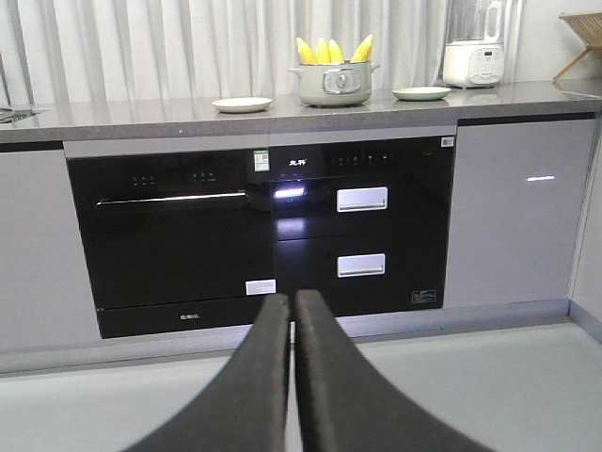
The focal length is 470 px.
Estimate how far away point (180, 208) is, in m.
1.43
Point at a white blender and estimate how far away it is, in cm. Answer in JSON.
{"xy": [473, 58], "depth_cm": 179.2}
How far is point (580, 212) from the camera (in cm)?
158.6
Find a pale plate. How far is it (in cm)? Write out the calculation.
Location: (235, 104)
Edge pixels: (213, 104), (269, 104)
Apparent size = 269 - 213 = 56 px
True size ~ 17.4 cm
Distance = focal length * true size / apparent size = 470 * 17.4 / 56 = 146.0 cm
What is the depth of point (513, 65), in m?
2.02
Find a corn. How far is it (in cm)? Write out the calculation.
Location: (364, 49)
Edge pixels: (358, 61), (372, 36)
Apparent size = sqrt((372 - 358)**2 + (61 - 36)**2) = 29 px
True size ~ 9.6 cm
Distance = focal length * true size / apparent size = 470 * 9.6 / 29 = 155.6 cm
